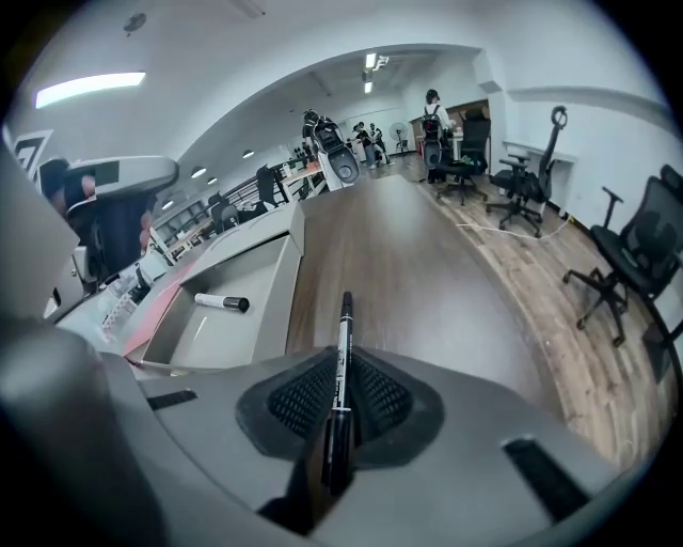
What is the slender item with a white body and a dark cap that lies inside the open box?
A marker
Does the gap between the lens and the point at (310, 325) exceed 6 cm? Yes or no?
yes
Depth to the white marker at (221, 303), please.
18.4 cm
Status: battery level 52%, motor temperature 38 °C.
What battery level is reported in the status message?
52%
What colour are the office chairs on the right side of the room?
Black
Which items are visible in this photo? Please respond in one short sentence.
The photo shows two markers, an open box, a table, several office chairs, and people in the background.
